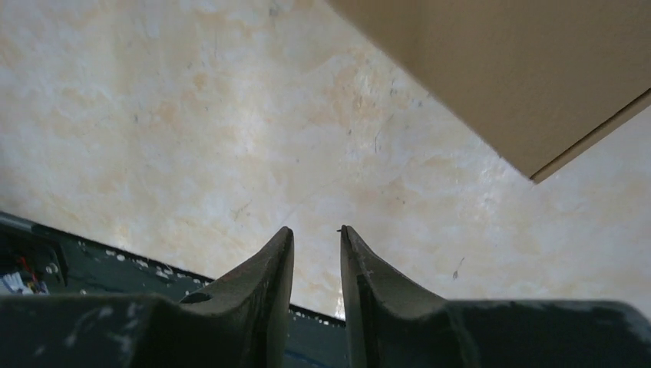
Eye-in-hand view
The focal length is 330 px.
Pick the nearer of the point at (375, 50) and the point at (189, 158). Answer: The point at (375, 50)
Find the depth of the point at (123, 56). Roughly is fine. Answer: 29 cm
Length of the straight line joining the point at (427, 158) and the point at (308, 327)? Roughly is fine. Answer: 21 cm
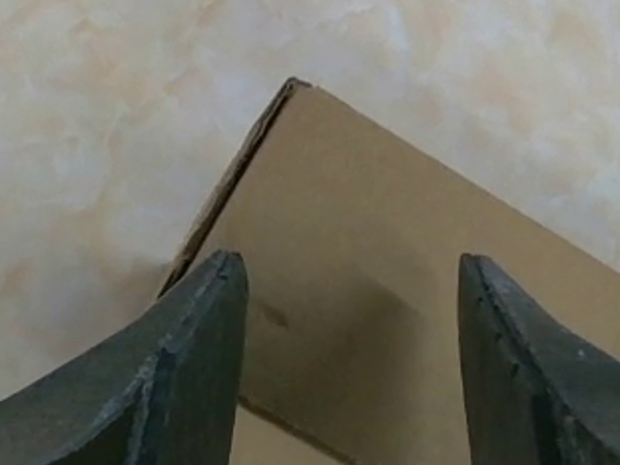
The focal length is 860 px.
Pick the nearer of the point at (581, 186) and the point at (10, 136). Answer: The point at (10, 136)
Find the depth of the point at (68, 276). Roughly is fine. Answer: 33 cm
Length of the straight line joining the point at (166, 348) and the point at (10, 136)? Roughly is fine. Answer: 26 cm
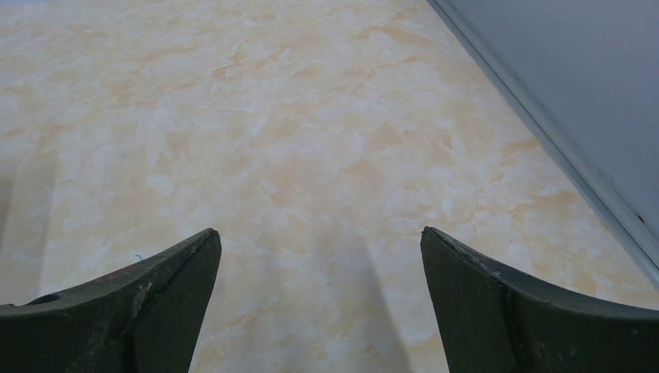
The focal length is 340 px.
Pick the nearer of the point at (577, 44) and the point at (332, 232). Answer: The point at (332, 232)
Find the depth of the point at (29, 113). Roughly is fine. Answer: 28 cm
Length of the straight line joining the point at (284, 84) and the point at (577, 44)? Roughly is fine. Answer: 27 cm
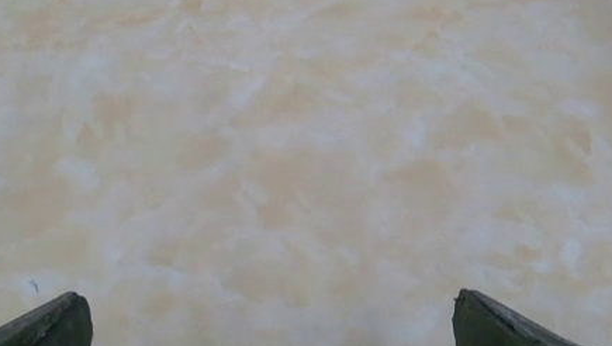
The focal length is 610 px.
Pick the nearer of the point at (245, 279) and the point at (519, 76). Answer: The point at (245, 279)
Find the depth of the point at (158, 224). Roughly is fine. Answer: 25 cm
Length of the straight line joining the point at (17, 7) and the point at (462, 168)? Roughly is fine. Answer: 26 cm
